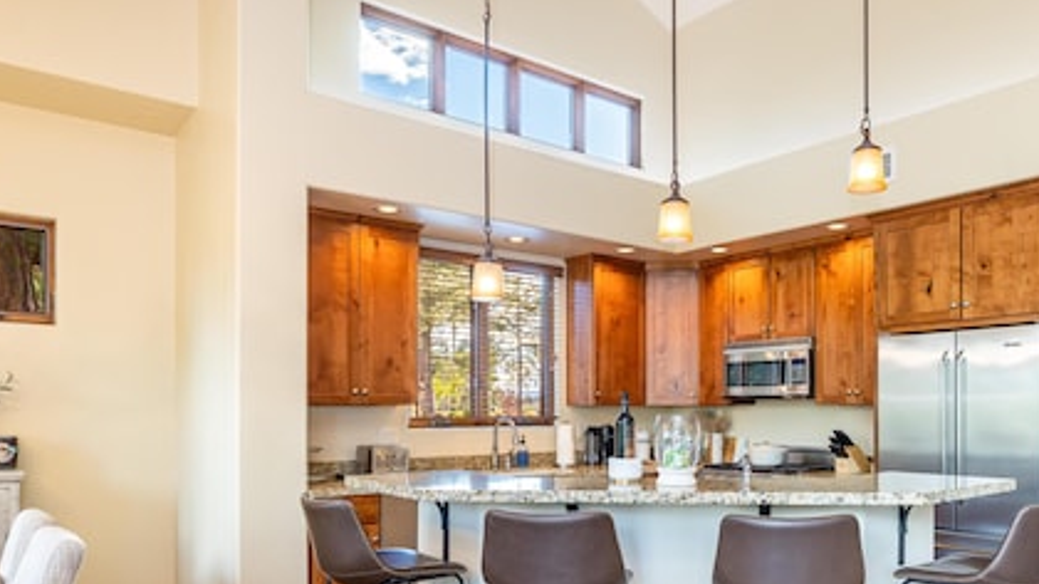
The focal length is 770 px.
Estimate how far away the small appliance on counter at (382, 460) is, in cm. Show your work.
Edges: (355, 459), (409, 459)
True size ≈ 34.6 cm
Apparent size = 409 − 355 = 54 px
Depth = focal length × true size ÷ apparent size = 770 × 34.6 ÷ 54 = 493.4 cm
